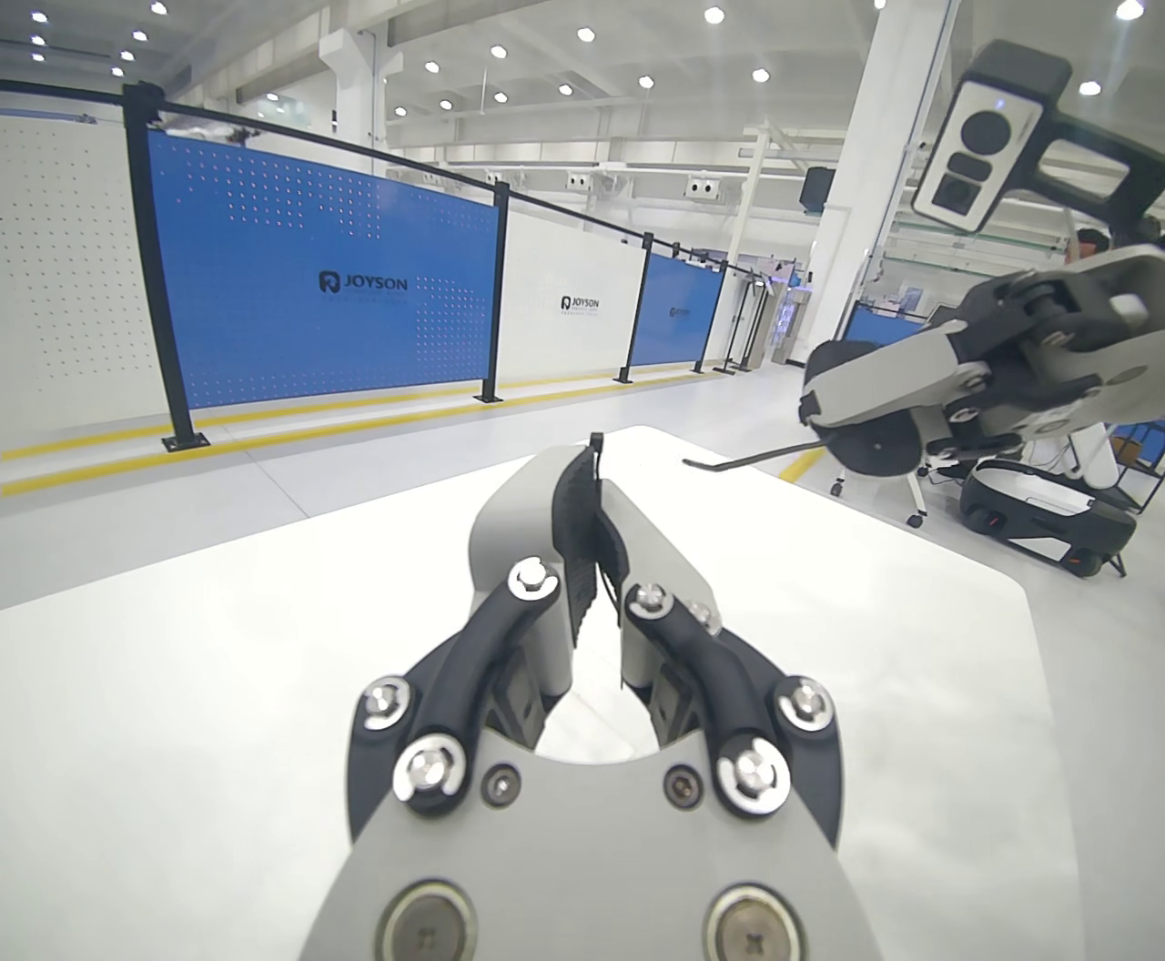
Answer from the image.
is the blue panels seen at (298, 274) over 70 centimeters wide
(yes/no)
Yes
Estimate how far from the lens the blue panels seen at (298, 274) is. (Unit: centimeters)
Approximately 167.3 centimeters
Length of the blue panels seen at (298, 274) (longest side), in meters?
Approximately 1.386 meters
